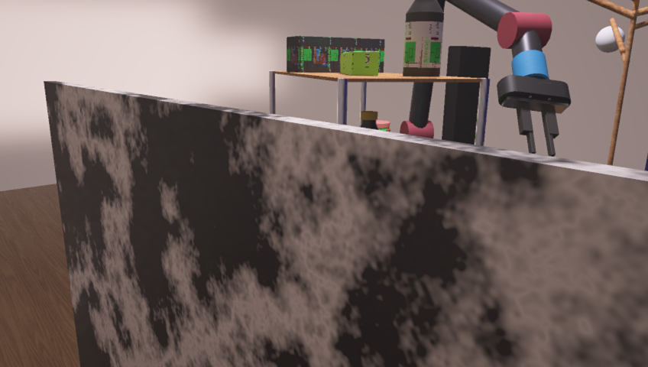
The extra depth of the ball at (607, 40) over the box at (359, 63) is 24.8 centimetres.
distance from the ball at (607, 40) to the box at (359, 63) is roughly 62.5 centimetres
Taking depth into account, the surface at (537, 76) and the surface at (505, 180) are 70.7 centimetres apart.
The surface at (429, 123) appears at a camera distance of 129.0 centimetres.
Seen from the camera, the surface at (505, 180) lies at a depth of 22.1 centimetres.
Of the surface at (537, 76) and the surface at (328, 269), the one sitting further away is the surface at (537, 76).
